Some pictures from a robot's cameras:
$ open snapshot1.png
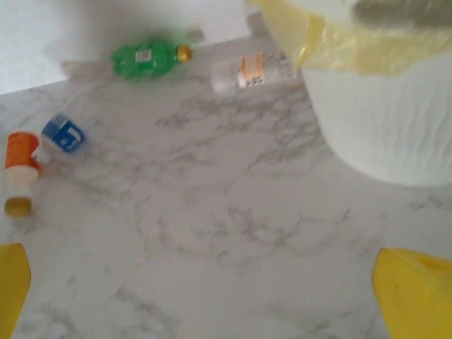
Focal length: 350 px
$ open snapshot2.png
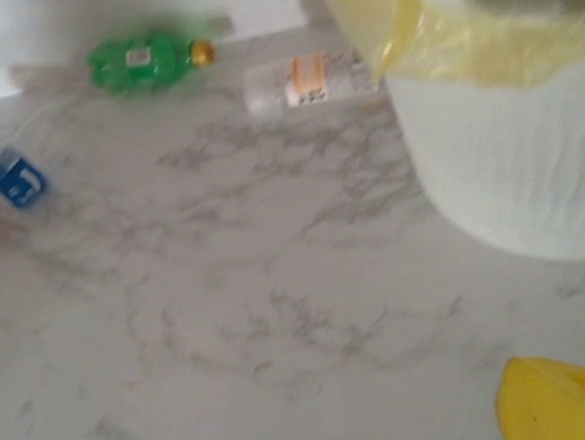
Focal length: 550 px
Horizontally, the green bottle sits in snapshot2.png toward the left.
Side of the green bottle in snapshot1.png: left.
